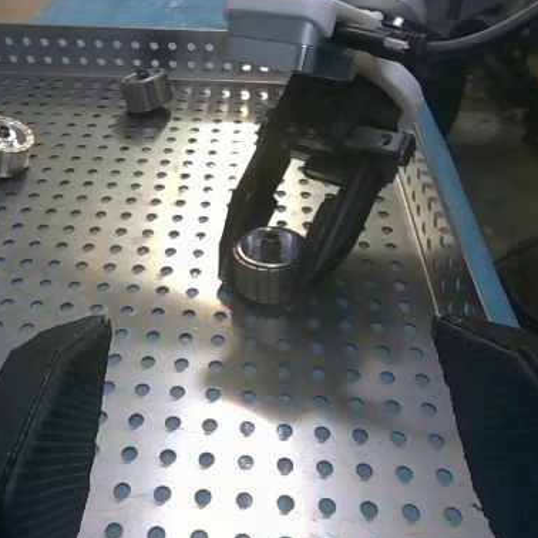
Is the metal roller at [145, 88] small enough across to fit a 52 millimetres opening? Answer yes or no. Yes.
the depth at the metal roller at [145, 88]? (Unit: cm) 38.6
